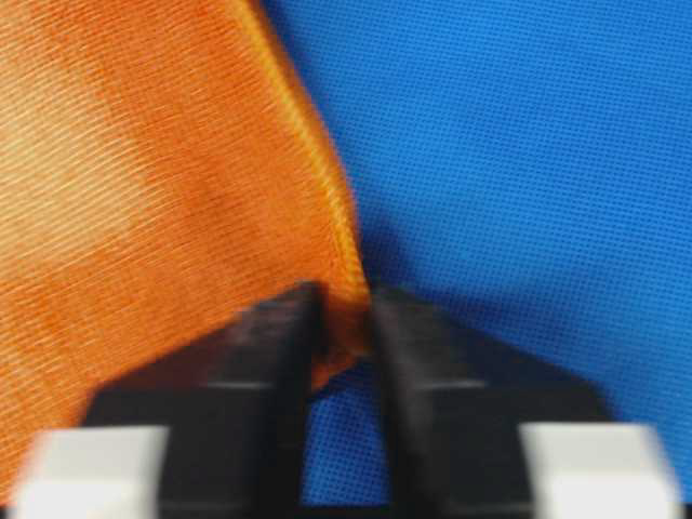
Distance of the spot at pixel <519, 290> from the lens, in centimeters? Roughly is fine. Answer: 17 cm
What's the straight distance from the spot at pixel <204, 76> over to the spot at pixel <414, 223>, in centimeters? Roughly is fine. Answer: 7 cm
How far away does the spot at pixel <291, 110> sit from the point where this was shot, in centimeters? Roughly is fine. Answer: 19 cm
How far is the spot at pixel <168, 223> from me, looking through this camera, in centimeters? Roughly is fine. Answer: 18 cm
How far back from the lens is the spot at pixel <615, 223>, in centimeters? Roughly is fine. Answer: 17 cm
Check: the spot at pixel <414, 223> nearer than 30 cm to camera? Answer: yes
